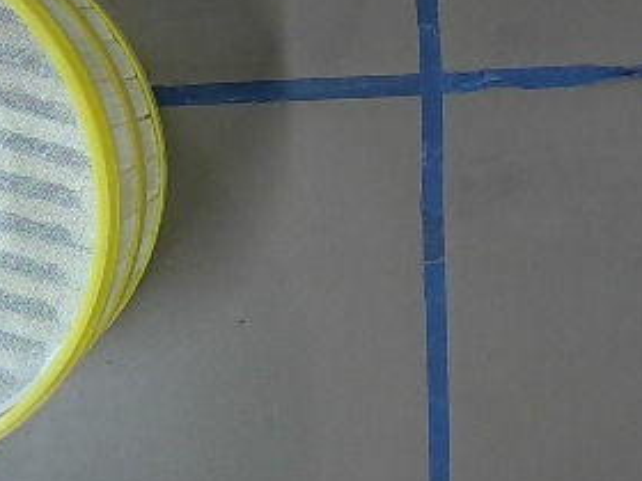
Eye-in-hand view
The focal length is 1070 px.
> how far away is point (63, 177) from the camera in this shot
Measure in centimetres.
41.6 cm.
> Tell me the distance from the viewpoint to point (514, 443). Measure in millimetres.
523 mm.
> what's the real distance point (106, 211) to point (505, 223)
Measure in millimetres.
203 mm.
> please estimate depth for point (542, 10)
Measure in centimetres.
48.6 cm.
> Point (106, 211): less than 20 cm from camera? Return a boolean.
False
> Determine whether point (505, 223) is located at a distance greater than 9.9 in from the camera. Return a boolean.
True
